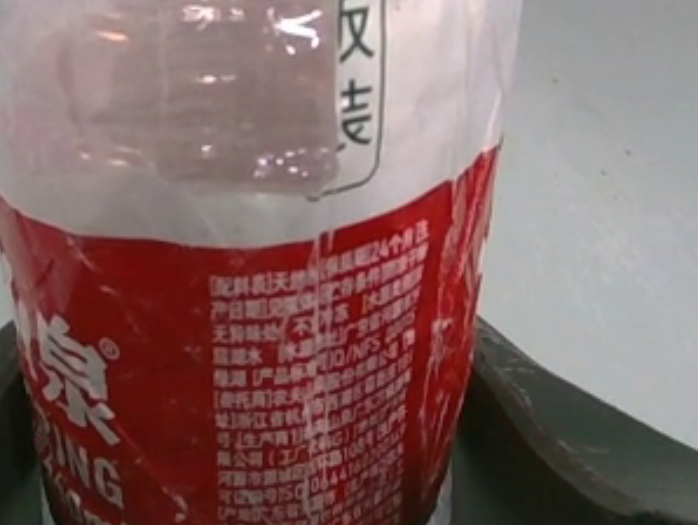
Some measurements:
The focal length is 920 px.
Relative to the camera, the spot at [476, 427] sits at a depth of 0.109 meters.
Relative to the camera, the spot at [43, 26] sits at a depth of 0.072 meters.
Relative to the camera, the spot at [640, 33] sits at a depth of 0.304 meters.
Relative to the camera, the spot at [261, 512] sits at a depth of 0.093 meters.
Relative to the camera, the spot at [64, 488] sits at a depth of 0.098 meters.
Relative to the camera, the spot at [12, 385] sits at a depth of 0.105 meters.
